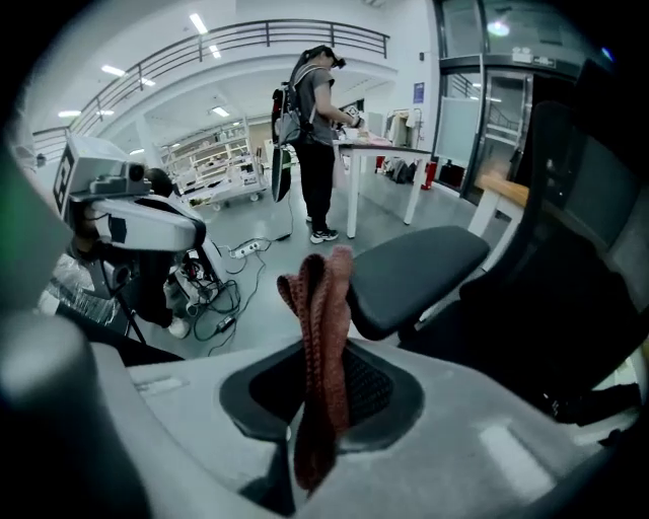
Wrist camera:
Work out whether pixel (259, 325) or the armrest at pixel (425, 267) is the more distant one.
pixel (259, 325)
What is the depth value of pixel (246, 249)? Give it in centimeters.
128.7
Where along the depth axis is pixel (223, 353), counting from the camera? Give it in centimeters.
67.8
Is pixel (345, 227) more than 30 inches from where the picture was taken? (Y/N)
Y.
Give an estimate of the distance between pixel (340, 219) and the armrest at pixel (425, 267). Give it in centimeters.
157.9
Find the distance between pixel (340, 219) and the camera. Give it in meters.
1.641
